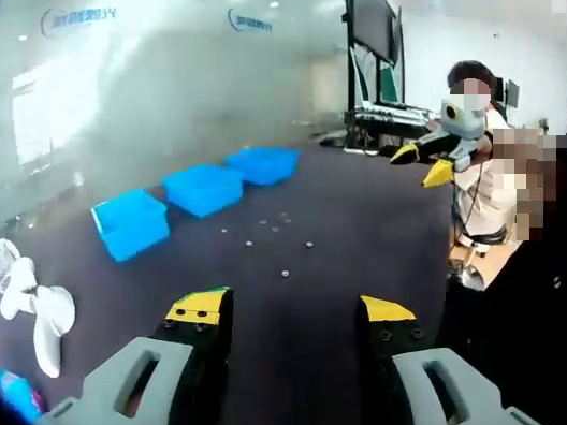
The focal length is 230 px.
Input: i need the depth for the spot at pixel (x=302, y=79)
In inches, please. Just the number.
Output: 39.1
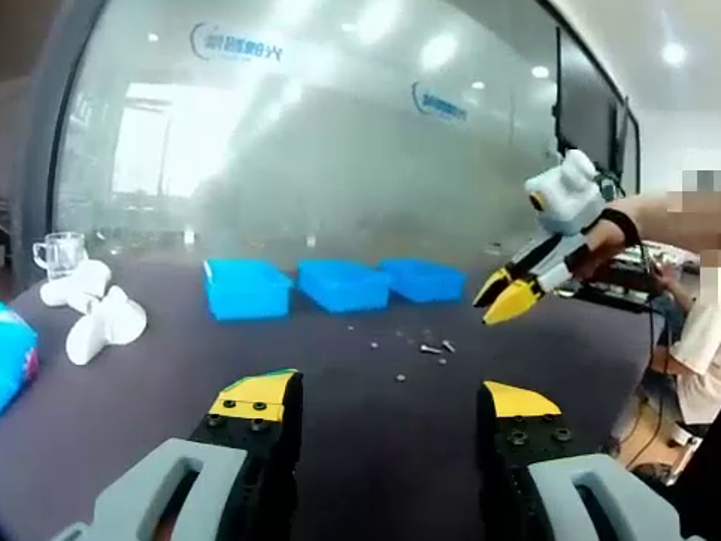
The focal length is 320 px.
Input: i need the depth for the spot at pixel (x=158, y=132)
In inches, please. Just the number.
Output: 21.5
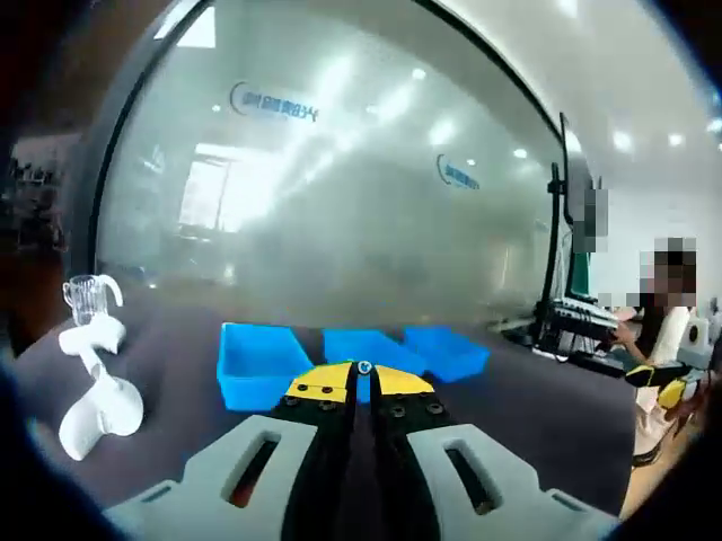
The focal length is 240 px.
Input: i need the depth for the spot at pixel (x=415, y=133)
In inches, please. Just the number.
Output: 25.9
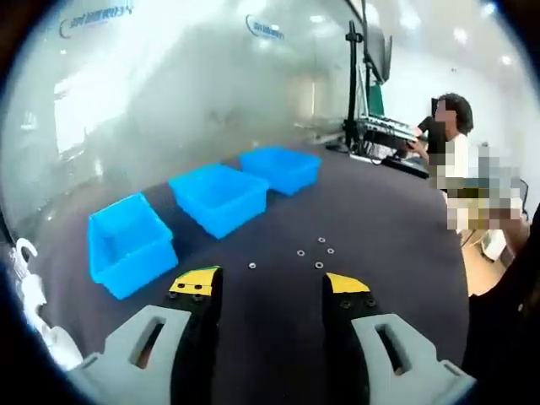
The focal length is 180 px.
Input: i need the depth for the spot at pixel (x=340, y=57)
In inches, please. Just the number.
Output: 41.1
